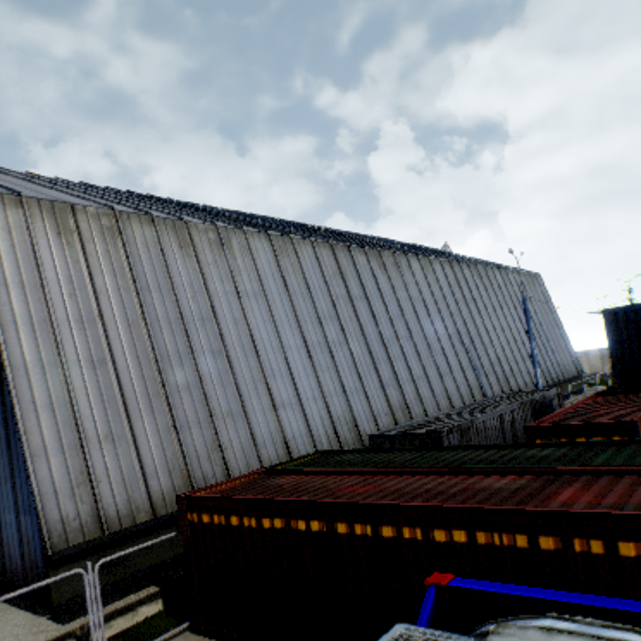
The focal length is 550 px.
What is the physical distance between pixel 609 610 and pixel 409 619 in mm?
4748

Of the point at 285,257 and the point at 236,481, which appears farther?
the point at 285,257

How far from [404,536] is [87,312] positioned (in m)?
11.1

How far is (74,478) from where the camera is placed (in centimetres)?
1311

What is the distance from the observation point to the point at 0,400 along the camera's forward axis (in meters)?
14.1

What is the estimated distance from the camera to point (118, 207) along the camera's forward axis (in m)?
18.7

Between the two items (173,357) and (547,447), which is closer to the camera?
(547,447)

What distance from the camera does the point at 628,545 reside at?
21.5 ft

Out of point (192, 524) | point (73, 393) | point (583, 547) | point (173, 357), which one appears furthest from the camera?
point (173, 357)

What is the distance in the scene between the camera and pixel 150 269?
58.2 ft

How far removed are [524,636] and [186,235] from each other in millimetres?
17666

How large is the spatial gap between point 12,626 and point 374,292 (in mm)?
20721

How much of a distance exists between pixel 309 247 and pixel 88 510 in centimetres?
1552

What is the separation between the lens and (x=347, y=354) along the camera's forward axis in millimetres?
24073

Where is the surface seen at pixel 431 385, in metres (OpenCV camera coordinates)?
(5.58, 3.37, 28.30)

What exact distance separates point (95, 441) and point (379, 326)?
52.0 feet

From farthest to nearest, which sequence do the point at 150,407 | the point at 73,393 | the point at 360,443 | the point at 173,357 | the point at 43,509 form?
the point at 360,443 > the point at 173,357 > the point at 150,407 > the point at 73,393 > the point at 43,509

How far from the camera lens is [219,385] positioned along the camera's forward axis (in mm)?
17887

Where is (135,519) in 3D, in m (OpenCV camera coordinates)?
(-4.85, 5.21, 13.81)

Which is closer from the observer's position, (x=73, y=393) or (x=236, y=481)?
(x=236, y=481)

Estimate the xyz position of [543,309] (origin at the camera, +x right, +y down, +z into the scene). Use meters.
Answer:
(18.99, -0.79, 48.67)

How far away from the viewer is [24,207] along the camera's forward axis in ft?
49.7

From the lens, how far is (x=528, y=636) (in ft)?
13.4
